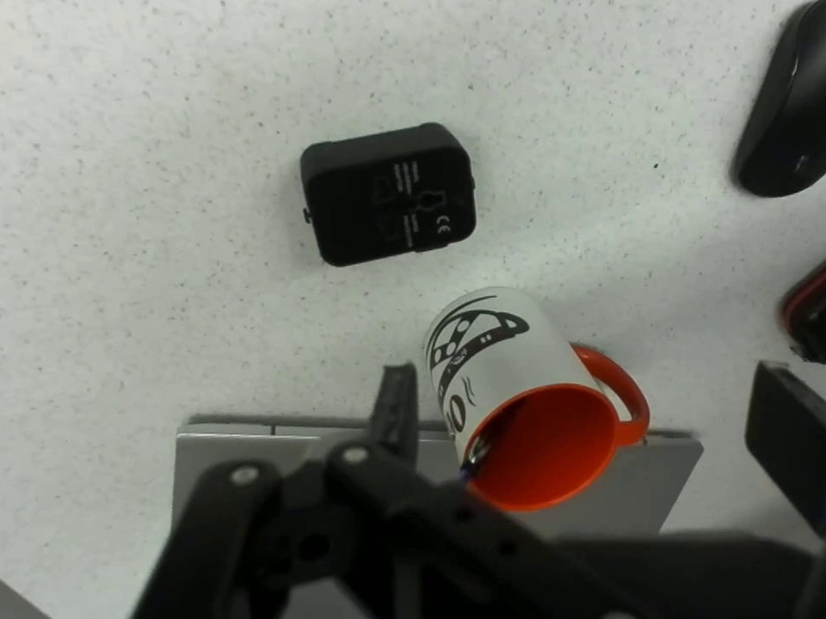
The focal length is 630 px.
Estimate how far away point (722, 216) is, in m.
0.385
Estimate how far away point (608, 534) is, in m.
0.485
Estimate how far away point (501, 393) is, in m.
0.294
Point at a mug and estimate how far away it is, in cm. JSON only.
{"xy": [573, 432], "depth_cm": 34.2}
